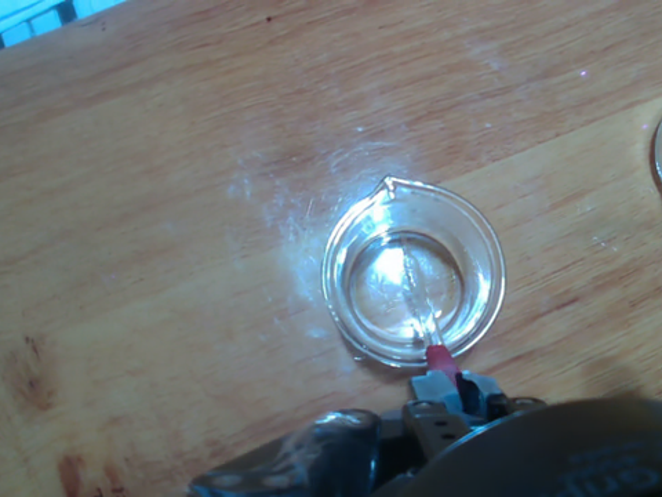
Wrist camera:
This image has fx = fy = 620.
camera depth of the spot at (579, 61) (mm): 338
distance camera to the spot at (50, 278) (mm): 343
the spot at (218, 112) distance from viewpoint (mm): 349
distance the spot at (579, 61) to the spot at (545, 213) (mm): 86
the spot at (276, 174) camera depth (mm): 342
